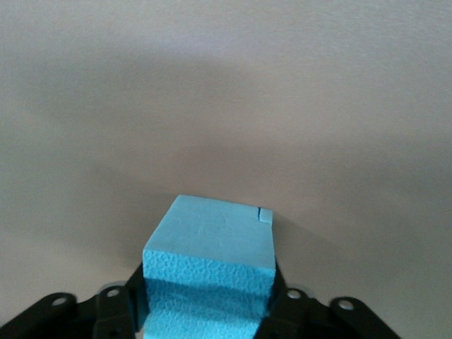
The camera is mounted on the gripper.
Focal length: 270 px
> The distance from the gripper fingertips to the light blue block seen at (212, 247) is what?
Measured at the fingertips, my distance to the light blue block seen at (212, 247) is 5.0 centimetres.
